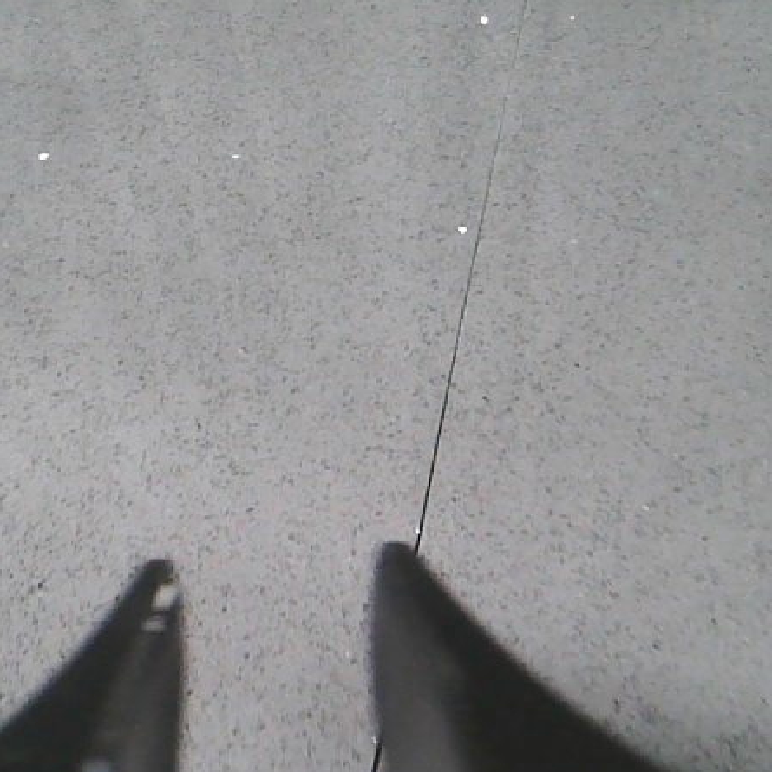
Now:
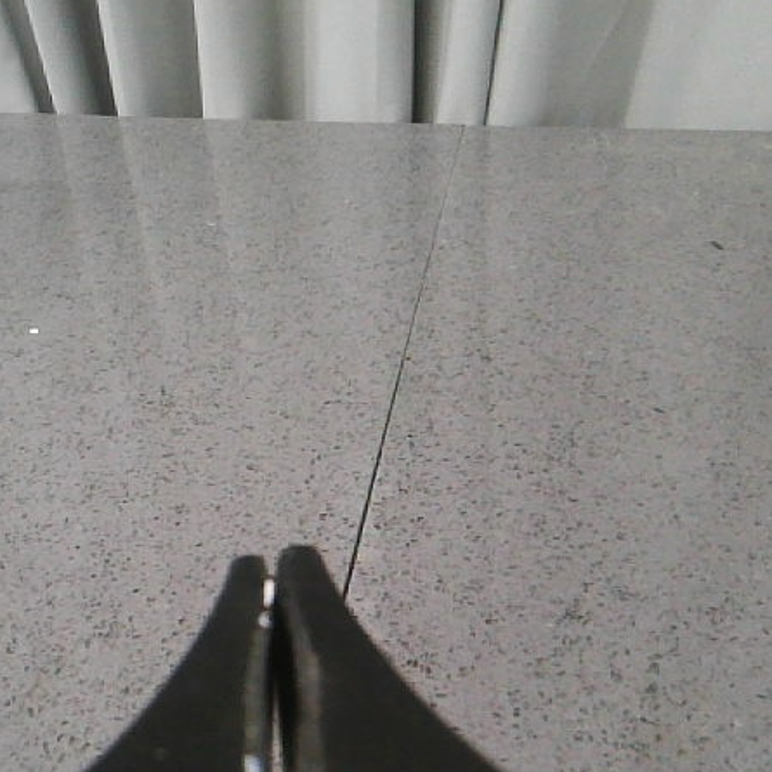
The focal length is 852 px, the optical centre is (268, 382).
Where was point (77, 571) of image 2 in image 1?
hidden
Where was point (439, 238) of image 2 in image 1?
[494, 189]
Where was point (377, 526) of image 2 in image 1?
hidden
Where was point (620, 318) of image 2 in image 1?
[686, 329]
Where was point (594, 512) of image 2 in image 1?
[634, 615]
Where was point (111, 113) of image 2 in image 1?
out of view
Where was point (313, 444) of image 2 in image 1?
[354, 509]
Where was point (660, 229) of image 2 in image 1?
[746, 181]
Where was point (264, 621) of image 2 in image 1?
on the gripper
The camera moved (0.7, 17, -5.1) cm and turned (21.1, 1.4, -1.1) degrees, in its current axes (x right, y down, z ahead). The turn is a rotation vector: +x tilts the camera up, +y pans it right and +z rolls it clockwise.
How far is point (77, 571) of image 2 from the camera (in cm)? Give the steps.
Same point in image 1: hidden, so can't triangulate
Depth ≈ 34.9 cm
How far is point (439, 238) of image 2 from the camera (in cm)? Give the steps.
Same point in image 1: (494, 189)
Lens distortion: small
Without the rotation = (494, 189) rotated by (-21.1, -1.4, 1.1) degrees = (469, 511)
Parallax in y = 511 - 238 = 273 px
Pixels from centre = 511 - 382 = 129 px
Depth = (focal length · move down - pixels from centre · move ahead) / parallax = (852 · 17 - 129 · (-5.1)) / 273 = (14484 - (-657.9)) / 273 = 15141.9 / 273 = 55.5 cm
